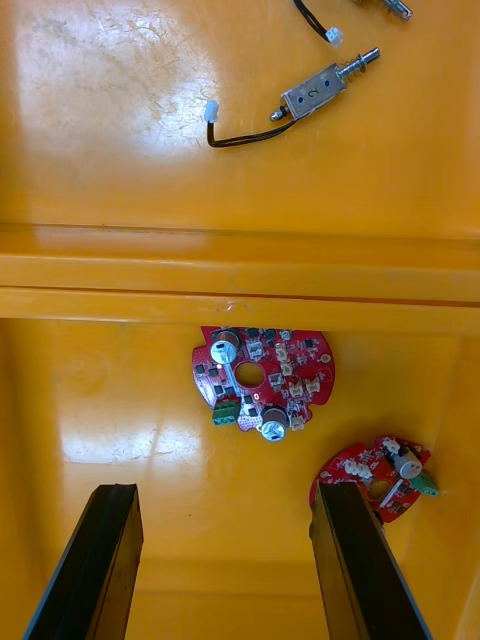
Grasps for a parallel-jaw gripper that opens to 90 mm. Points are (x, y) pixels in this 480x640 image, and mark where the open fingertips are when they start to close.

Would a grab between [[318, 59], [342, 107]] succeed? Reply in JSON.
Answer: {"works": true}

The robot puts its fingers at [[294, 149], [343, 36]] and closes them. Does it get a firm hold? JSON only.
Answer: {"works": true}

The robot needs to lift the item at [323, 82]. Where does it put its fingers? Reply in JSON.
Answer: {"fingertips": [[302, 57], [336, 122]]}

